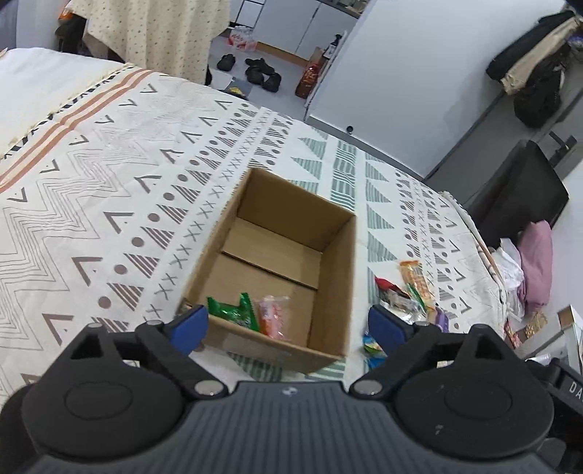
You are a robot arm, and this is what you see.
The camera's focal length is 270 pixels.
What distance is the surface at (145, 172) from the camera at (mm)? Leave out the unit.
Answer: 377
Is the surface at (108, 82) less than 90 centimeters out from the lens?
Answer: Yes.
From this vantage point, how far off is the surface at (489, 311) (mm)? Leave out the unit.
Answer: 477
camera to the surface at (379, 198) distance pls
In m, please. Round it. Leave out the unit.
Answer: 0.58
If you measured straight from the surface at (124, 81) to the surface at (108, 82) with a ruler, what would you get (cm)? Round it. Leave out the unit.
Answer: 4
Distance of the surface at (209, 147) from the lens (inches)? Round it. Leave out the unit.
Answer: 19
